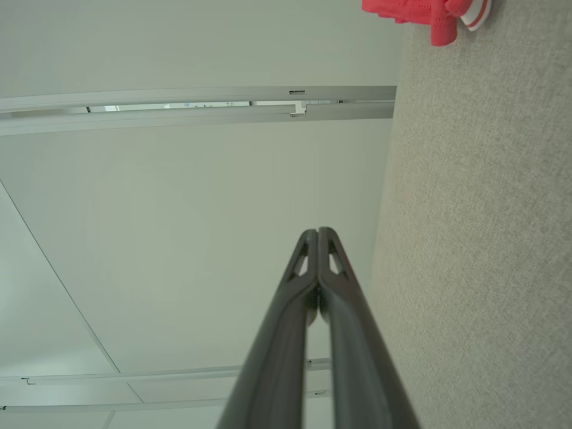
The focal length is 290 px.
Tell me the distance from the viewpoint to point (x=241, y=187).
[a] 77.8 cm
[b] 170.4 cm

[a]

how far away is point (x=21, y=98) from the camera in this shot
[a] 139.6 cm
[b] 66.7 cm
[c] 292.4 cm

[b]

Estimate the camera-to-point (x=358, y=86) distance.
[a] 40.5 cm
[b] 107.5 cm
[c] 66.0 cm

[c]

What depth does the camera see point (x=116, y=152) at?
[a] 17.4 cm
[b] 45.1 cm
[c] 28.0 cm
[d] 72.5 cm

[d]

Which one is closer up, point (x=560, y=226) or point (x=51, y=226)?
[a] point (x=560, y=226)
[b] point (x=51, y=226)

[a]

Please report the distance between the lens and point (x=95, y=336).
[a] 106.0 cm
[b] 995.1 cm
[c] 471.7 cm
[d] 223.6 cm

[a]

